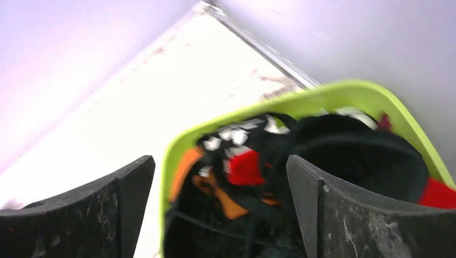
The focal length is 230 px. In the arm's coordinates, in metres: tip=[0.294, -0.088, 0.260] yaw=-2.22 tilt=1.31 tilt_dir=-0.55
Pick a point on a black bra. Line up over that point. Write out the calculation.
Black bra: pixel (365, 156)
Going straight down, the gripper lands at: (260, 190)
Error right in the picture: about 0.114 m
Error up in the picture: about 0.030 m
Picture right, in the arm's axes = (cos(yaw), sin(yaw)) = (cos(-2.22), sin(-2.22)) = (-0.605, -0.797)
Picture up, in the arm's axes = (-sin(yaw), cos(yaw)) = (0.797, -0.605)
Move = error right * picture right + error up * picture up = 0.114 * (-0.605, -0.797) + 0.030 * (0.797, -0.605) = (-0.045, -0.109) m
Target = tip + move = (0.294, -0.088) + (-0.045, -0.109) = (0.249, -0.197) m
Length of the move = sqrt((-0.045)^2 + (-0.109)^2) = 0.118 m
Lined up already (within 0.02 m)? 0.118 >= 0.02, so no
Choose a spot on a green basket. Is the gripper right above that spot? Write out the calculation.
Green basket: pixel (322, 97)
Going straight down, the gripper lands at: (260, 190)
Error right in the picture: about 0.089 m
Error up in the picture: about 0.138 m
Picture right, in the arm's axes = (cos(yaw), sin(yaw)) = (cos(-2.22), sin(-2.22)) = (-0.605, -0.797)
Picture up, in the arm's axes = (-sin(yaw), cos(yaw)) = (0.797, -0.605)
Move = error right * picture right + error up * picture up = 0.089 * (-0.605, -0.797) + 0.138 * (0.797, -0.605) = (0.056, -0.154) m
Target = tip + move = (0.294, -0.088) + (0.056, -0.154) = (0.350, -0.242) m
Length of the move = sqrt(0.056^2 + (-0.154)^2) = 0.164 m
Lined up (within 0.02 m)? 0.164 >= 0.02, so no
